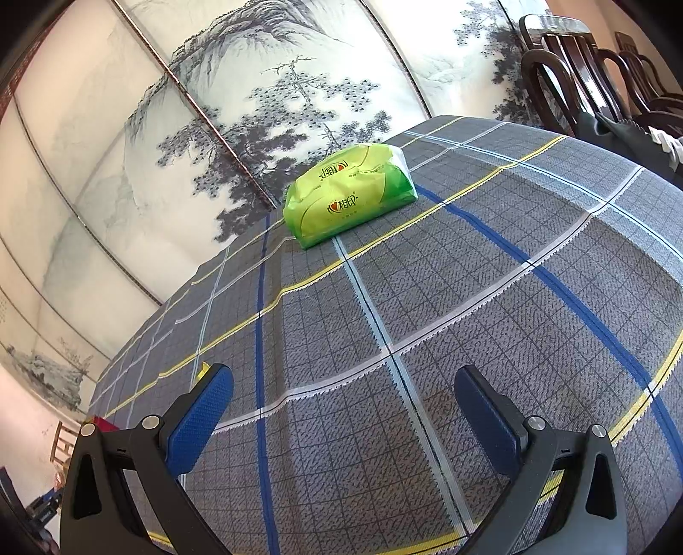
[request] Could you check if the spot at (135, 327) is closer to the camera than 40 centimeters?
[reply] No
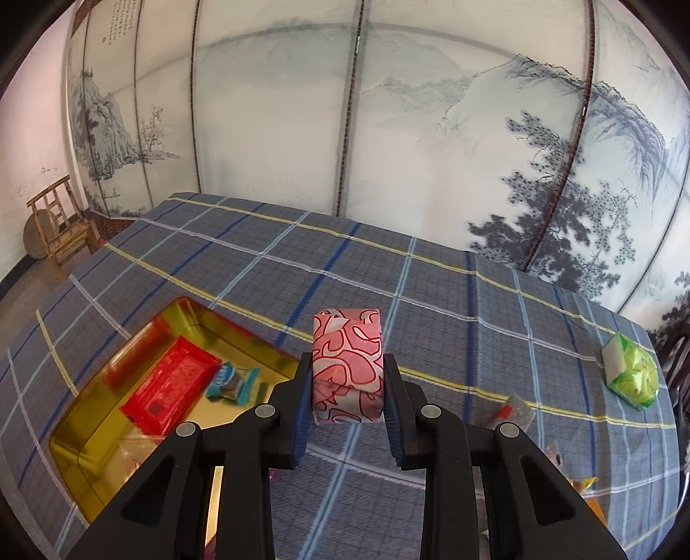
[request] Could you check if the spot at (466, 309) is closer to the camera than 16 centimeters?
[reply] No
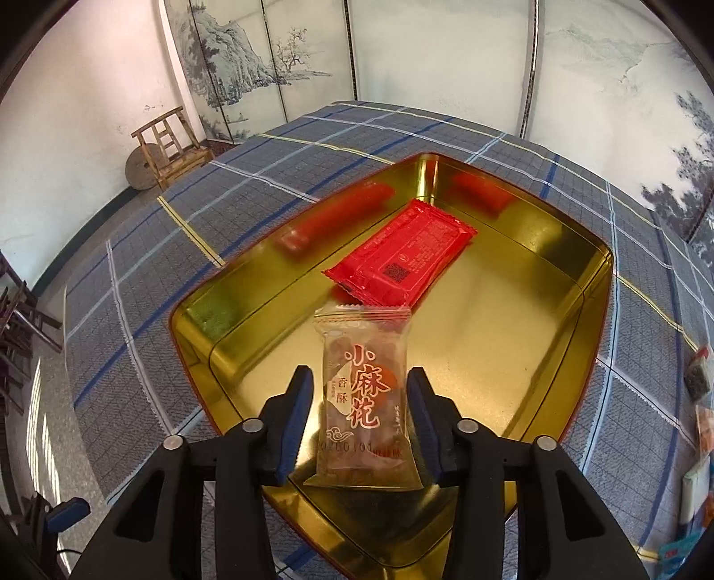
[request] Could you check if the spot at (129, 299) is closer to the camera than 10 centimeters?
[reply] No
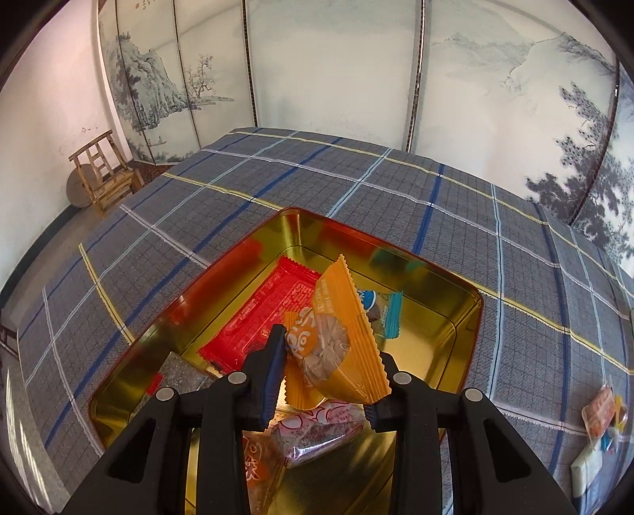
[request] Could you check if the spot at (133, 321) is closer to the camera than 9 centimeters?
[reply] No
